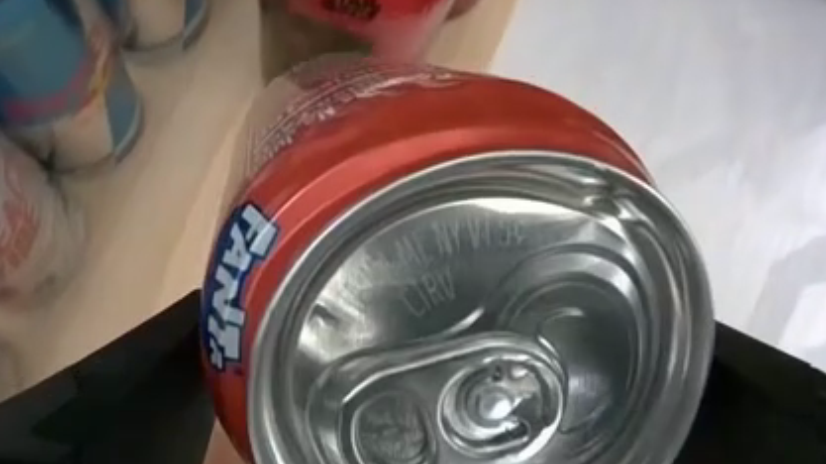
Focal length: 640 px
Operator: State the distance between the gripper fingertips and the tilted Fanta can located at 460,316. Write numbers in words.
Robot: forty millimetres
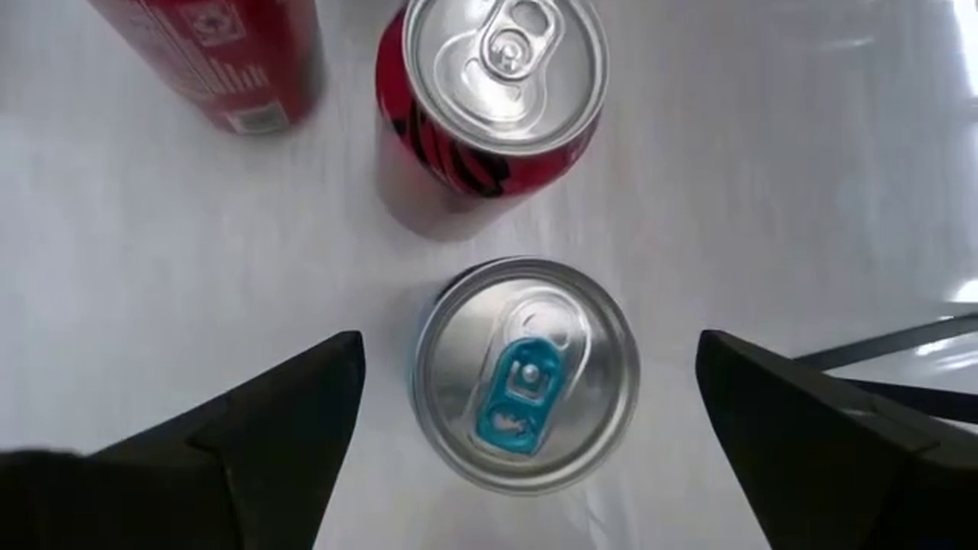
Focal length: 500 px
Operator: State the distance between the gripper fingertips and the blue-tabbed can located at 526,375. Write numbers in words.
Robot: nine millimetres
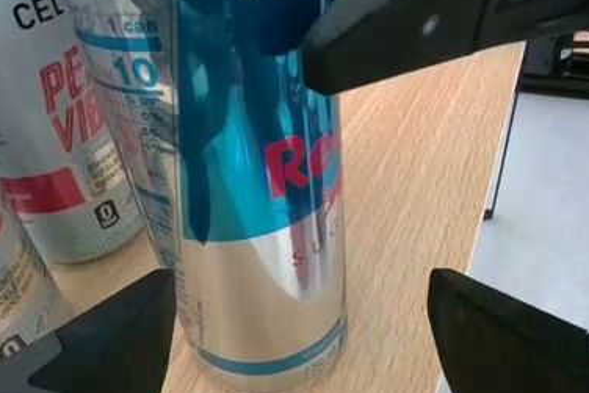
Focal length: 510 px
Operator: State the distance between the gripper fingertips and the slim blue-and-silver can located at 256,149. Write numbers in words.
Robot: thirty-two millimetres
